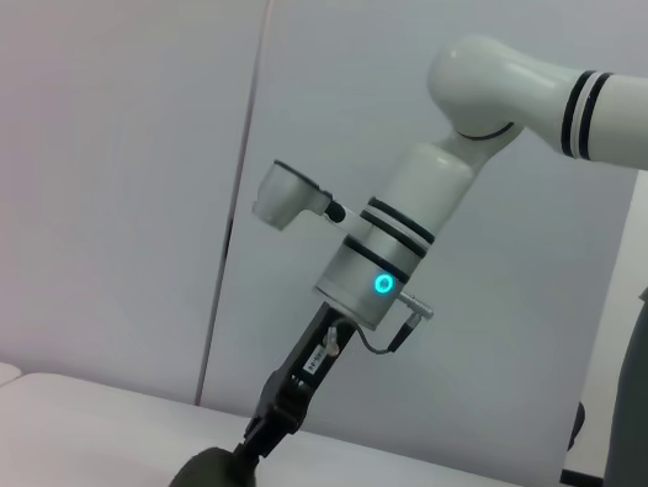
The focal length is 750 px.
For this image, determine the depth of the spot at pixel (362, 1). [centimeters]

73.8

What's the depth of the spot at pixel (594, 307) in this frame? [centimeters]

74.8

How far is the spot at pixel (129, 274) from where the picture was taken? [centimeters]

79.4

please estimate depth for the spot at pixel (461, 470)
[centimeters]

77.2

